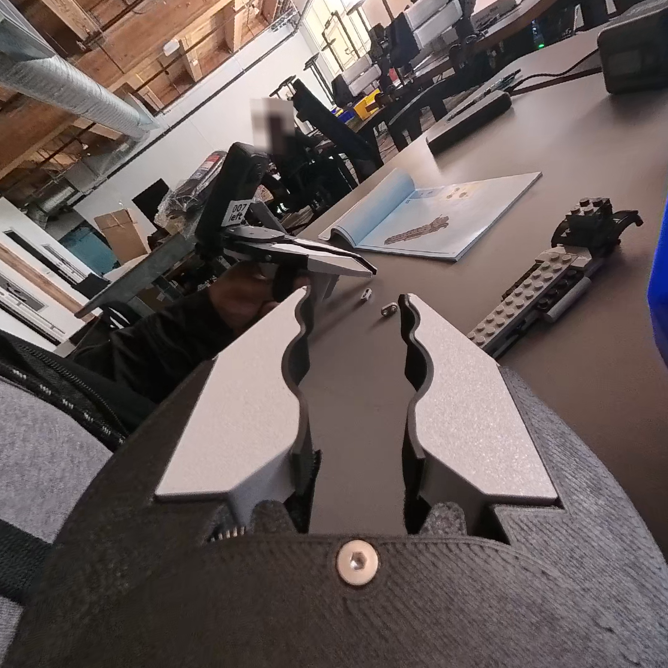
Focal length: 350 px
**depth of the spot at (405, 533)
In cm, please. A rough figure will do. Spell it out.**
sixteen centimetres

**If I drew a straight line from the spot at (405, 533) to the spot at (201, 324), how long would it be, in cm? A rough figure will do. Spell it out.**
twenty-nine centimetres

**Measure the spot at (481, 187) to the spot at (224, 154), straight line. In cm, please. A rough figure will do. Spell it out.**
one hundred sixty-nine centimetres

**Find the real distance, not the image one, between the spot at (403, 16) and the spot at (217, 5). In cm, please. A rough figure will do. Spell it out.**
five hundred thirty-eight centimetres

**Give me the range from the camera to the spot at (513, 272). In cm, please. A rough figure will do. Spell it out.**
twenty-four centimetres

